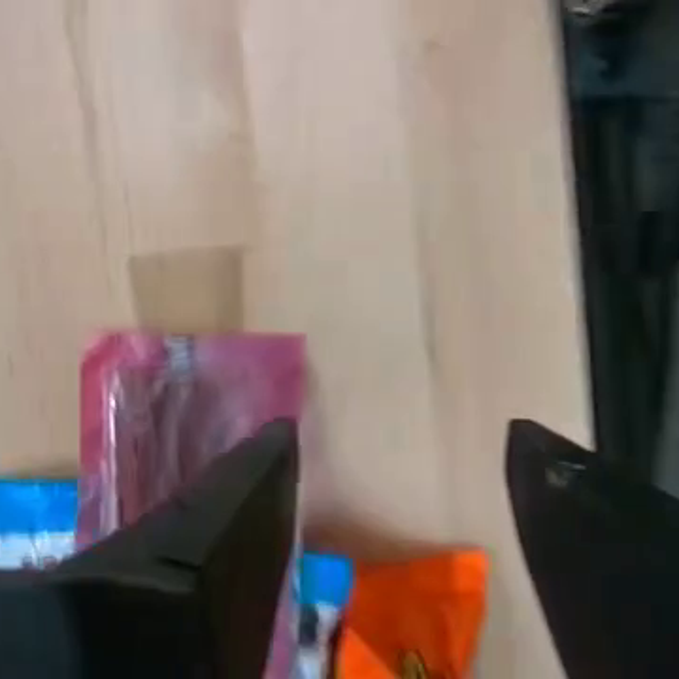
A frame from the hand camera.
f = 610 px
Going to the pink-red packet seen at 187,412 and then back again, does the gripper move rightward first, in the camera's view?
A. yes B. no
B
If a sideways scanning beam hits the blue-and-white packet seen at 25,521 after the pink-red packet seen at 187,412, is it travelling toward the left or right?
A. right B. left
B
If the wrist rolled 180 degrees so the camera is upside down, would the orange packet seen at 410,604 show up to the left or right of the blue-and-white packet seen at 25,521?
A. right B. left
B
